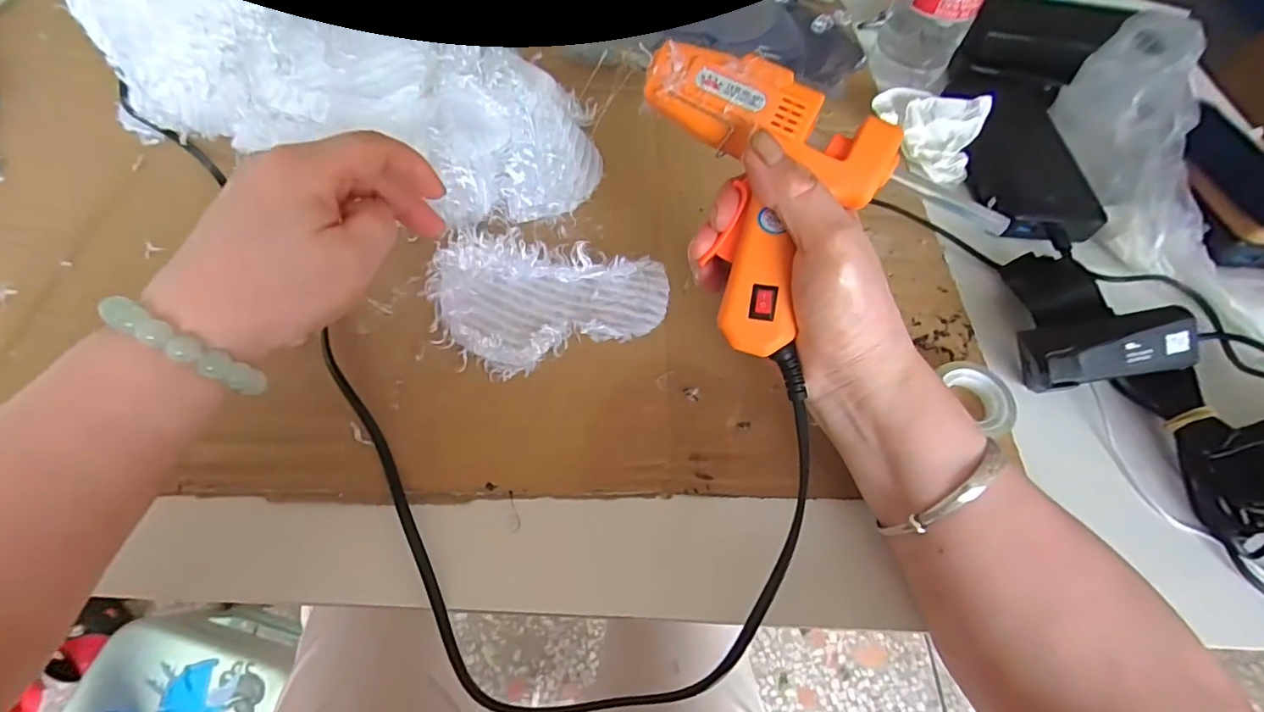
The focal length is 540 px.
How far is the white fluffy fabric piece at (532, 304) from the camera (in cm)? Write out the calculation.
Edge pixels: (426, 281), (663, 321)
Physical size ≈ 13.7 cm
Apparent size = √((663 - 426)² + (321 - 281)²) = 240 px
Depth = focal length × physical size / apparent size = 540 × 13.7 / 240 = 30.8 cm
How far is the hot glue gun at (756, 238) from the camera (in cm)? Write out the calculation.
Edge pixels: (870, 116), (744, 354)
Physical size ≈ 12.2 cm
Apparent size = √((870 - 744)² + (354 - 116)²) = 269 px
Depth = focal length × physical size / apparent size = 540 × 12.2 / 269 = 24.5 cm
